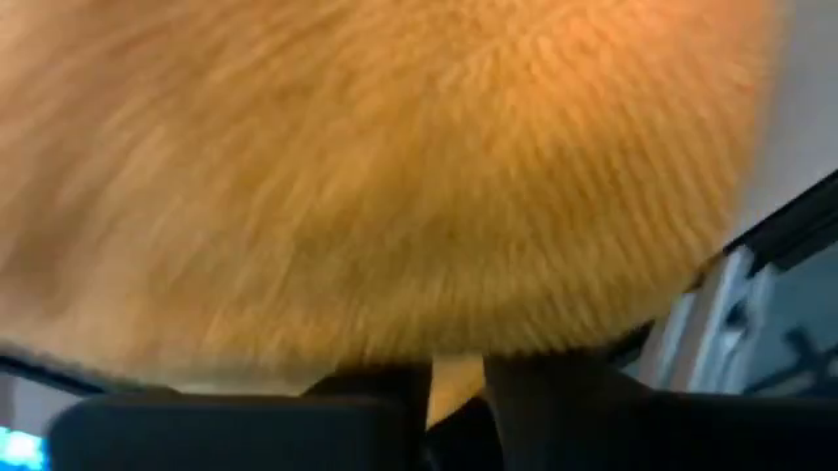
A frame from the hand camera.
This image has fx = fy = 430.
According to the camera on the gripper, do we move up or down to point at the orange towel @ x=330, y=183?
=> In the wrist camera image, pointing straight at the orange towel requires the gripper to move up.
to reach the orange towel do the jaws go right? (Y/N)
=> N.
